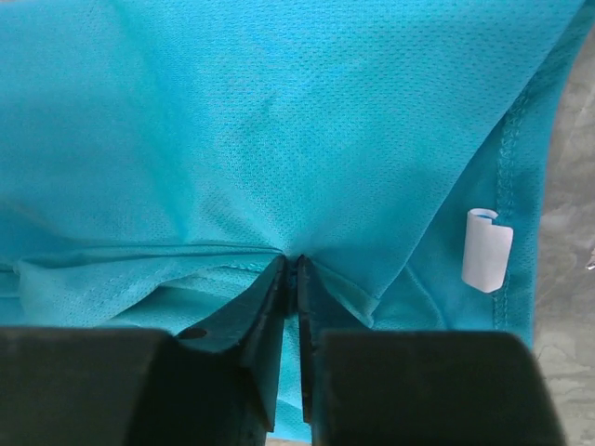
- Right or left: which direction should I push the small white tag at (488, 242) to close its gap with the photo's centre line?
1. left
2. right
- 1.
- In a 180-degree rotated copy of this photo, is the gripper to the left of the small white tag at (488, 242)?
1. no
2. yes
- 1.
